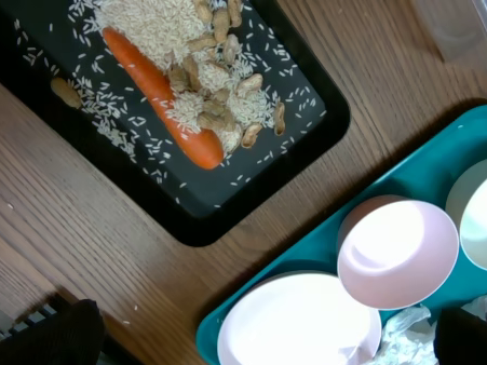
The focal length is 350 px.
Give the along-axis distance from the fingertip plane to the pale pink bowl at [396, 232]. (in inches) 9.4
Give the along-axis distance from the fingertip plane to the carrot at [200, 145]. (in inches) 8.2
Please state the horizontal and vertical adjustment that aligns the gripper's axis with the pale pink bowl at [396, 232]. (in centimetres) right: 13.2, then down: 12.2
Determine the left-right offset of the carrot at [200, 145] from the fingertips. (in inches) left: 2.2
